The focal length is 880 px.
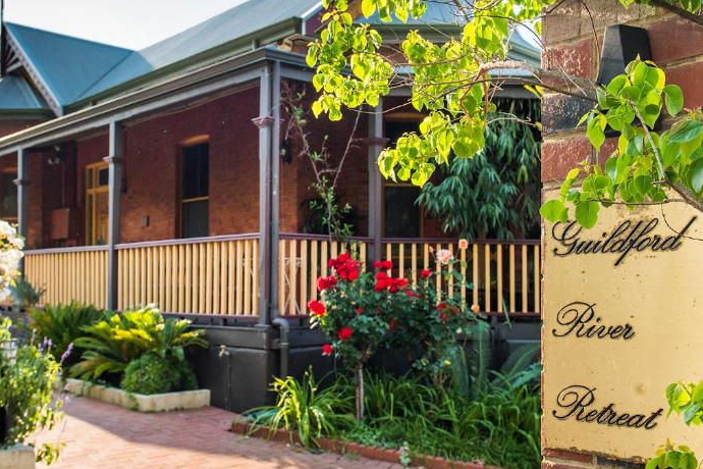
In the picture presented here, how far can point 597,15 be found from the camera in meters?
2.38

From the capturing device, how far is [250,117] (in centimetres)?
1346

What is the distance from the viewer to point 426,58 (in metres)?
2.81

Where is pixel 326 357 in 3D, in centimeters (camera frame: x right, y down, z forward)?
(-27, 131, 948)

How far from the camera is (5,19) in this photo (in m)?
19.6

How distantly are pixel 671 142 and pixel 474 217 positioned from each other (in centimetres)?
991

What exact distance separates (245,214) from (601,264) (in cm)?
1125

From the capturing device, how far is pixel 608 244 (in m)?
2.34

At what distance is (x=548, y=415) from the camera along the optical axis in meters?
2.48

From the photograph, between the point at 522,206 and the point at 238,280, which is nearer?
the point at 238,280

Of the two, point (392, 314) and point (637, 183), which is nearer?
point (637, 183)

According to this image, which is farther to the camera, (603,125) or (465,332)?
(465,332)

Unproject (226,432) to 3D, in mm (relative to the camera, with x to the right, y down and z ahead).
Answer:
(-1200, 1899, 8502)

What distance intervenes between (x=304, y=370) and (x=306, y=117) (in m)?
4.29

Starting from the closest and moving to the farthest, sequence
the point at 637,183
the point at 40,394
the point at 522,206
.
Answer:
1. the point at 637,183
2. the point at 40,394
3. the point at 522,206

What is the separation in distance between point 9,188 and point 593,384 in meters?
18.5

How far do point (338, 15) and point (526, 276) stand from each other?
309 inches

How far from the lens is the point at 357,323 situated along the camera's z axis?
7.86m

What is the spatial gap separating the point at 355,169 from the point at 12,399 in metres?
7.50

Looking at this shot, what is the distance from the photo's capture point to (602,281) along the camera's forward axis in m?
2.35

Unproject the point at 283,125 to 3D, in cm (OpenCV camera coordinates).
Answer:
(-98, -156, 1259)

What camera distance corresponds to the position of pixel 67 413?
9291 millimetres

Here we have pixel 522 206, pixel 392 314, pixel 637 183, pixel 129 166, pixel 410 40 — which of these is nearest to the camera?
pixel 637 183
